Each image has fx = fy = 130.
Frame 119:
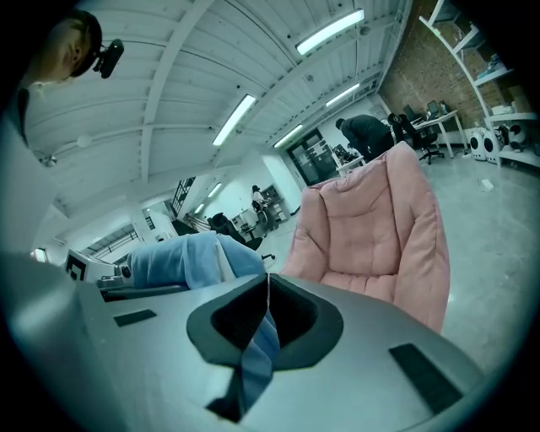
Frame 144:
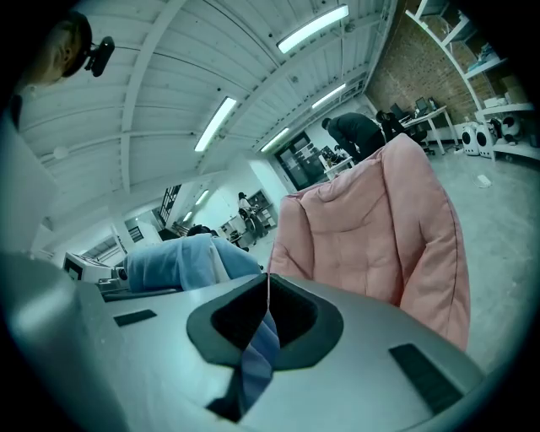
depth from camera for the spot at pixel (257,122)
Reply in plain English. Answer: It's 3.07 m away.
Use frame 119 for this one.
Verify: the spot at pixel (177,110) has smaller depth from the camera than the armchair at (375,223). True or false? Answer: false
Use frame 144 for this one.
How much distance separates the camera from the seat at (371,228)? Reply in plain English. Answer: 0.36 m, roughly.
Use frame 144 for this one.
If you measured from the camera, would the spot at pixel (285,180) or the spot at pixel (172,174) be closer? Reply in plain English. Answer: The spot at pixel (172,174), it seems.
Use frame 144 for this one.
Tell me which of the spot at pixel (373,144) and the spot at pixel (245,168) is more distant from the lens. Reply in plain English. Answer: The spot at pixel (245,168) is the farther one.
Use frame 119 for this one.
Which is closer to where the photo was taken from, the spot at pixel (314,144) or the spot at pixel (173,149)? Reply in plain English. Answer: That would be the spot at pixel (173,149).
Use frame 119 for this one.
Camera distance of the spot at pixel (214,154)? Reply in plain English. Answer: It's about 3.31 m away.
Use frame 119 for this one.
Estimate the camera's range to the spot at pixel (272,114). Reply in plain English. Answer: I'd estimate 2.92 m.
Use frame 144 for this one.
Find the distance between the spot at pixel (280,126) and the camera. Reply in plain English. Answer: Somewhere near 3.73 m.
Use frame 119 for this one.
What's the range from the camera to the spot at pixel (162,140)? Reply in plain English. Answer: The spot at pixel (162,140) sits about 1.70 m away.
